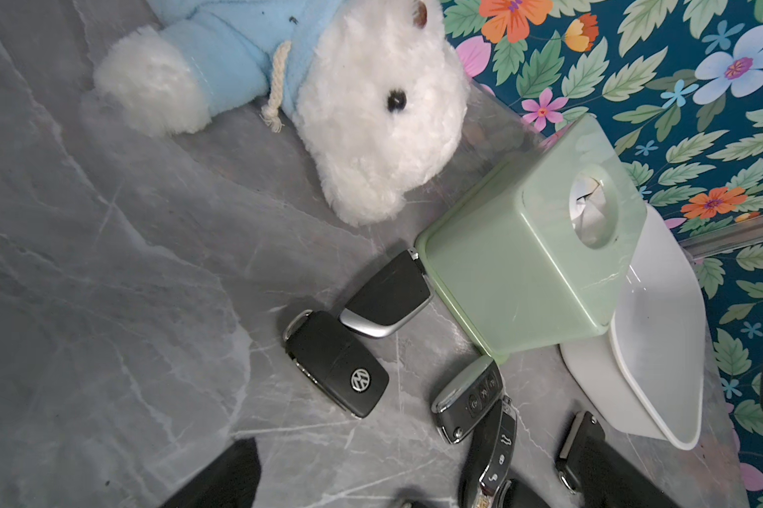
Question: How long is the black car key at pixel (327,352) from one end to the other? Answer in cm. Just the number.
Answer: 6.8

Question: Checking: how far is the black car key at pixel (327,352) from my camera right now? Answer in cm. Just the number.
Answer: 19.4

